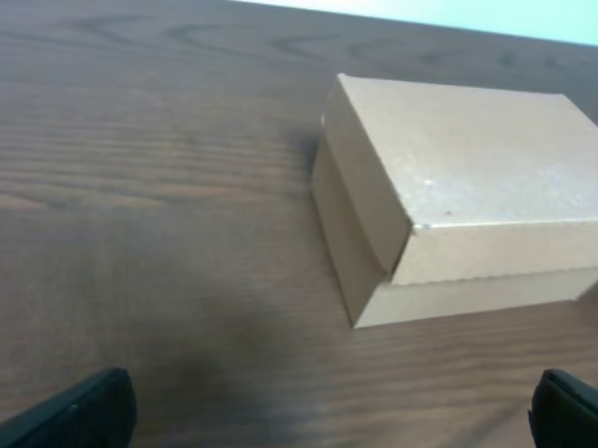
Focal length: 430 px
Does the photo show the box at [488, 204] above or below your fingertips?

above

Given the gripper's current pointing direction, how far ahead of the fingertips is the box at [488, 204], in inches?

5 in

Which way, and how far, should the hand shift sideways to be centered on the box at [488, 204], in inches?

right by 3 in

